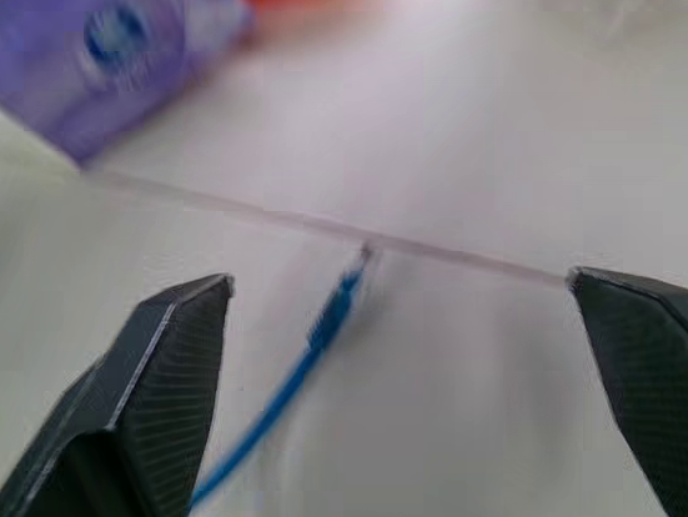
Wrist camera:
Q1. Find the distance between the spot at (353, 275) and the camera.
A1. 17.4 cm.

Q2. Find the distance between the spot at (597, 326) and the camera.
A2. 9.3 cm.

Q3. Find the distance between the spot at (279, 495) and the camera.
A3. 13.7 cm.

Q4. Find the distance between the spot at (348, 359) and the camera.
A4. 15.5 cm.

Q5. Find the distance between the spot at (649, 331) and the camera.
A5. 7.5 cm.

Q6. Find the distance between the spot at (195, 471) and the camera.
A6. 7.3 cm.

